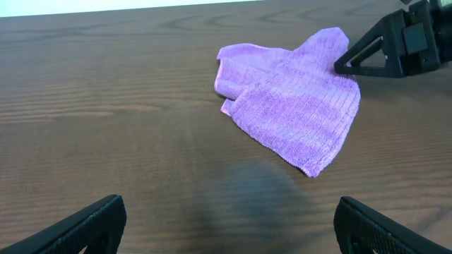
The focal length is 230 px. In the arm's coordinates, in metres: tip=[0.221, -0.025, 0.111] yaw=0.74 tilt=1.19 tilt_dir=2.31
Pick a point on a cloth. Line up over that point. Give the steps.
Cloth: at (296, 120)
Where the gripper would land: below the image
Offset right in the image ≈ 0.088 m
Offset up in the image ≈ 0.161 m
Image right, in the arm's axes = (cos(yaw), sin(yaw)) = (cos(0.74), sin(0.74)) = (0.738, 0.674)
Image up, in the arm's axes = (-sin(yaw), cos(yaw)) = (-0.674, 0.738)
Move = offset right × image right + offset up × image up = 0.088 × (0.738, 0.674) + 0.161 × (-0.674, 0.738) = (-0.044, 0.178) m
Goal = tip + move = (0.221, -0.025) + (-0.044, 0.178) = (0.177, 0.153) m
Length of the move = √((-0.044)² + 0.178²) = 0.183 m
Already lined up (within 0.02 m)? 0.183 ≥ 0.02, so no
